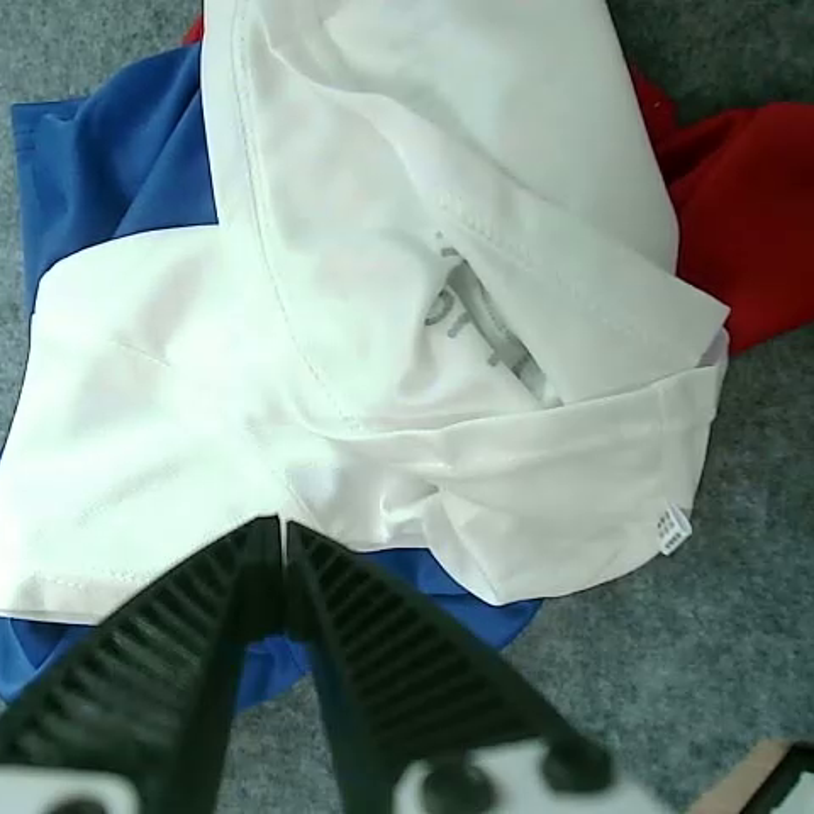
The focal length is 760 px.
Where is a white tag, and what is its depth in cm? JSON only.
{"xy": [674, 526], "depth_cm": 22.3}
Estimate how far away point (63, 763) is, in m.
0.078
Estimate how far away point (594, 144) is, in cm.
20.4
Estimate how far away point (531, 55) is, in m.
0.210
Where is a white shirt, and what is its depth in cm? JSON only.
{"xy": [433, 340], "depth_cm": 21.0}
